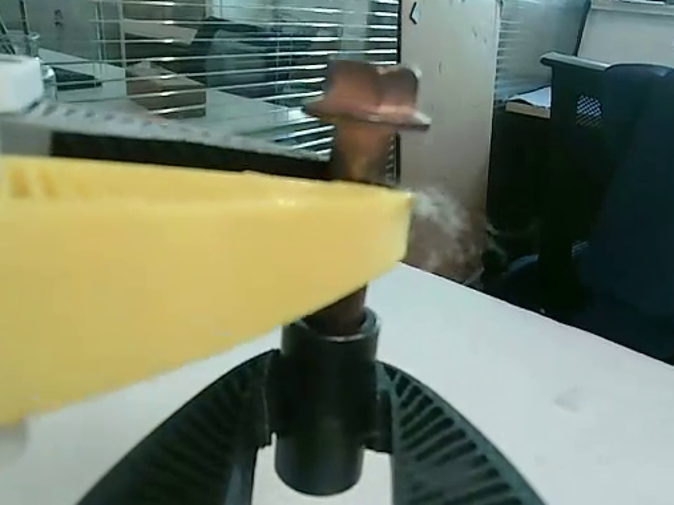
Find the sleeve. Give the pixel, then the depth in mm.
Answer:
(327,407), 126 mm

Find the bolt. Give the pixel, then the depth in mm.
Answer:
[371, 92], 116 mm

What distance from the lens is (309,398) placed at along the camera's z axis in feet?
0.413

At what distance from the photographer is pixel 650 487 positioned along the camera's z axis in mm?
335

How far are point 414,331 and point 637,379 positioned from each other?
0.169m

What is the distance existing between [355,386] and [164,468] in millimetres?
45

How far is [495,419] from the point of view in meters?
0.385

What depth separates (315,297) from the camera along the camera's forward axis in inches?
4.00

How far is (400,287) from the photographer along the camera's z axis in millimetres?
558

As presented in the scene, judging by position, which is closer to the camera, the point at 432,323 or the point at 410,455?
the point at 410,455

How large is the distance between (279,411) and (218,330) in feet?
0.173

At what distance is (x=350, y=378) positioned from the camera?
12.5cm

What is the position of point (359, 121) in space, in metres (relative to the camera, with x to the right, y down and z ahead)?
(0.004, -0.025, 0.117)

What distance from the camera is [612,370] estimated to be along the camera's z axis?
1.471 ft

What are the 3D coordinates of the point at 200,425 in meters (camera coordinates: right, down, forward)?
(-0.024, 0.031, 0.107)

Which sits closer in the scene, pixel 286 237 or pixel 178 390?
pixel 286 237

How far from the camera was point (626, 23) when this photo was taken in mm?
2386

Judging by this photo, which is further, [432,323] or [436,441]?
[432,323]
